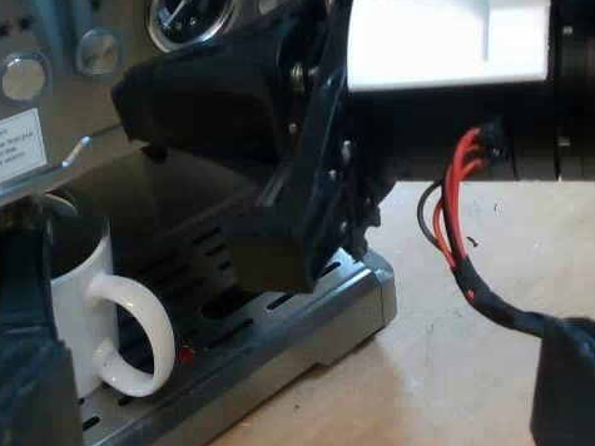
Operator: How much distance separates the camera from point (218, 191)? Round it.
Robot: approximately 21in
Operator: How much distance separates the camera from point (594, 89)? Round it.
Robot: approximately 7in
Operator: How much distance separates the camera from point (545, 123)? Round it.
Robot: approximately 8in
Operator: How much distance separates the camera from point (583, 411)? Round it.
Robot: approximately 4in
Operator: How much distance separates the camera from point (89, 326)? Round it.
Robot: approximately 15in
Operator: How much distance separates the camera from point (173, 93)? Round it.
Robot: approximately 9in
